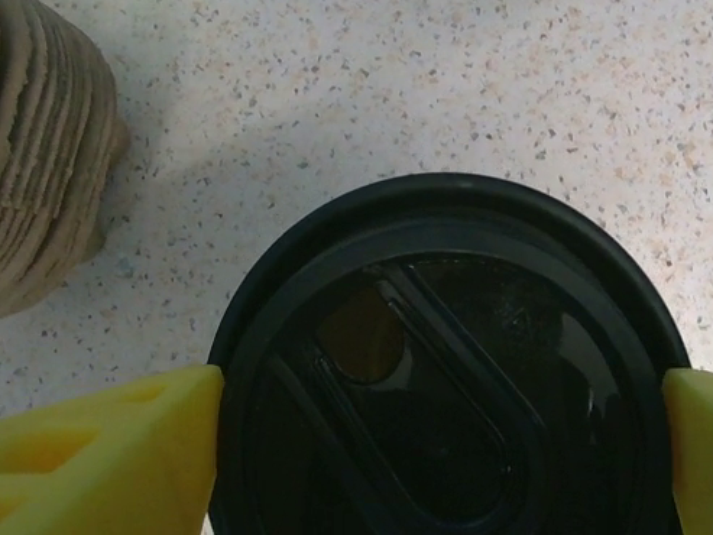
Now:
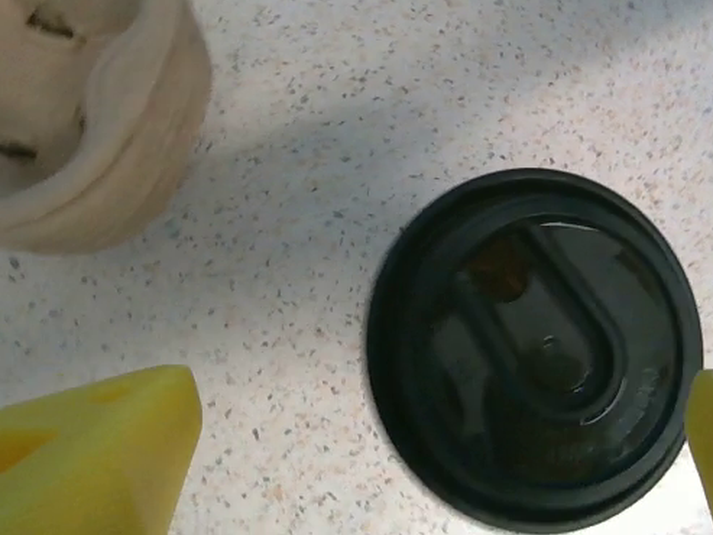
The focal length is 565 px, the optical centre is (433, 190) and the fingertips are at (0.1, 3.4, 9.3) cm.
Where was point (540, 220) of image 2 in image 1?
[408, 260]
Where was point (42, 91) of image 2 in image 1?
out of view
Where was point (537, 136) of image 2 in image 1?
[531, 104]
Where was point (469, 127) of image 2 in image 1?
[445, 106]
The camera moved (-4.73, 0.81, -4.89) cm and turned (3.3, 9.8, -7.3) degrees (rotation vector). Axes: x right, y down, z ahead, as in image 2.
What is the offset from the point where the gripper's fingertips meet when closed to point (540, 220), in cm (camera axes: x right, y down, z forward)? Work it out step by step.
In image 1: (408, 260)
Lens distortion: small
Corrected for the turn = (408, 260) rotated by (-3.3, -9.8, 7.3) degrees = (298, 285)
Shift in x = 298 − 540 = -242 px
Pixels from centre = 298 − 433 = -135 px
Depth = (focal length × move right − pixels from centre × move ahead) ÷ shift = (565 × (-4.73) − (-135) × (-4.89)) ÷ (-242) = (-2672.45 − 660.15) ÷ (-242) = -3332.6 ÷ (-242) = 13.8 cm
Right of the camera = (x − centre x) × depth ÷ focal length = (540 − 433) × 13.8 ÷ 565 = 2.6 cm
Down from the camera = (y − centre y) × depth ÷ focal length = (220 − 190) × 13.8 ÷ 565 = 0.7 cm
Offset = (right, down, depth) − fingertips = (2.6, 0.7, 13.8) − (0.1, 3.4, 9.3) = (2.5, -2.7, 4.5) cm
Between the fingers? no
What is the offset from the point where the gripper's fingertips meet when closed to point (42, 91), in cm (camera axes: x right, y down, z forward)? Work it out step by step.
In image 1: out of view, so can't triangulate
Depth by eye ≈ 19.8 cm
Right of the camera ≈ -13.9 cm
Down from the camera ≈ -3.5 cm
Offset = (right, down, depth) − fingertips = (-13.9, -3.5, 19.8) − (0.1, 3.4, 9.3) = (-14.0, -6.9, 10.5) cm
Between the fingers? no
